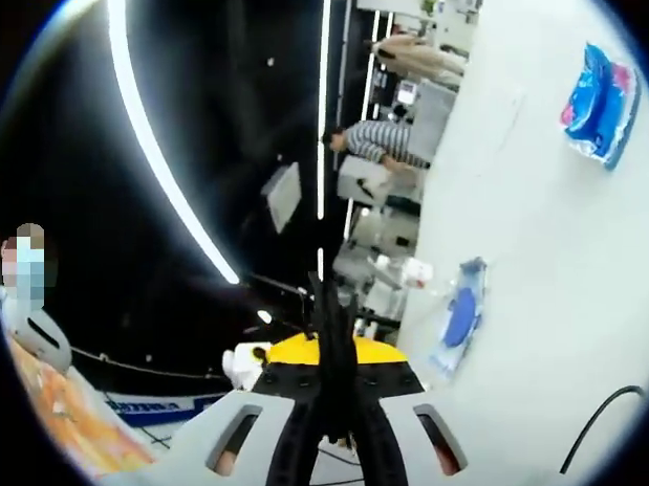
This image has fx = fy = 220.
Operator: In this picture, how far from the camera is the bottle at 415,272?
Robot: 0.42 metres
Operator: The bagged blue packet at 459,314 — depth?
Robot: 0.32 metres
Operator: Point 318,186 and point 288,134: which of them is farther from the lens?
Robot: point 318,186
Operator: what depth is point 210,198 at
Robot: 2.40 metres
